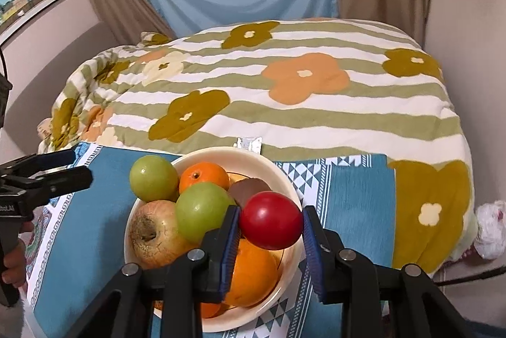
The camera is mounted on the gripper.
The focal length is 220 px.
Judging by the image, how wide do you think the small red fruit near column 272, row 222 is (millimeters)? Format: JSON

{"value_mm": 31}

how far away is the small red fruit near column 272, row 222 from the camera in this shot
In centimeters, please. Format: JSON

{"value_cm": 10.3}

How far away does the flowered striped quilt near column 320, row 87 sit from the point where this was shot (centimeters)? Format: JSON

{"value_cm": 63.4}

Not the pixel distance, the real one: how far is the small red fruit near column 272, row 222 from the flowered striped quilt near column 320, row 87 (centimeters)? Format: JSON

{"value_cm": 60.2}

